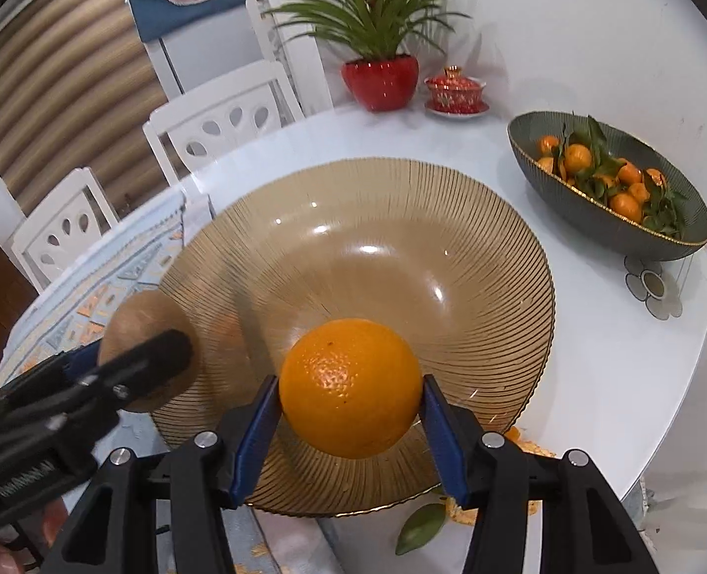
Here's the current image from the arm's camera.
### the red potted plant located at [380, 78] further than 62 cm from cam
No

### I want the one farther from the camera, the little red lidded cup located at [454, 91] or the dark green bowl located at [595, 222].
I think the little red lidded cup.

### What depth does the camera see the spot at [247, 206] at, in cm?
Somewhere near 25.7 cm.

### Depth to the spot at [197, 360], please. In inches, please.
Depth: 5.0 in.

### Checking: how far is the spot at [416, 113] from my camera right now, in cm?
Roughly 52.1 cm.

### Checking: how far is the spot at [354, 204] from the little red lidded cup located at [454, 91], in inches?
Just about 13.1 in.

